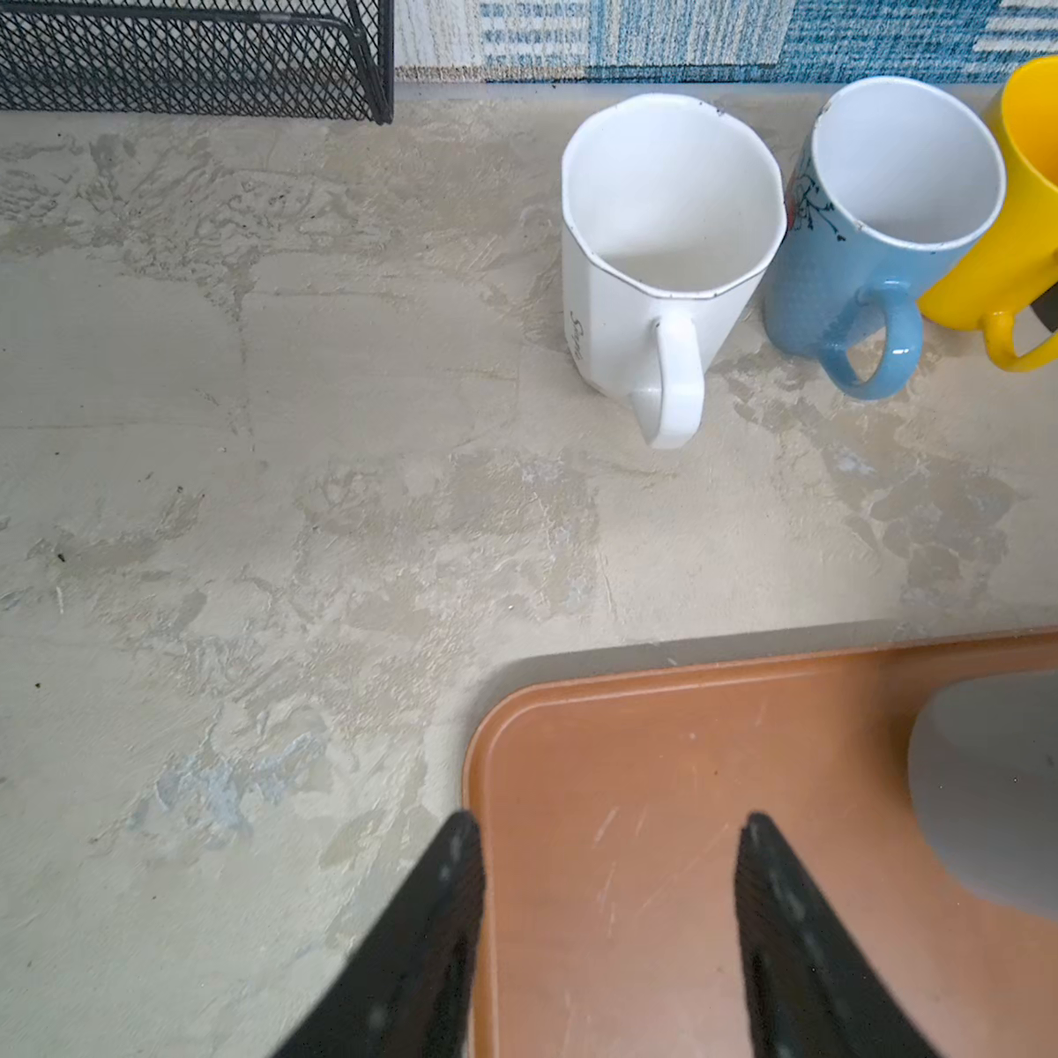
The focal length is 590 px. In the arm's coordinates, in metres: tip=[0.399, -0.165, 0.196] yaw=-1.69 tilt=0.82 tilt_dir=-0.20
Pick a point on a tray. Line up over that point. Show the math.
Tray: pixel (616, 780)
Where the gripper would land: (574, 784)
Offset right in the image ≈ 0.018 m
Offset up in the image ≈ 0.001 m
Image right, in the arm's axes = (cos(yaw), sin(yaw)) = (cos(-1.69), sin(-1.69)) = (-0.119, -0.993)
Image up, in the arm's axes = (-sin(yaw), cos(yaw)) = (0.993, -0.119)
Move = offset right * image right + offset up * image up = 0.018 * (-0.119, -0.993) + 0.001 * (0.993, -0.119) = (-0.001, -0.018) m
Target = tip + move = (0.399, -0.165) + (-0.001, -0.018) = (0.398, -0.183) m
Length of the move = sqrt((-0.001)^2 + (-0.018)^2) = 0.018 m
Lined up before moving (within 0.02 m)? 0.018 < 0.02, so yes
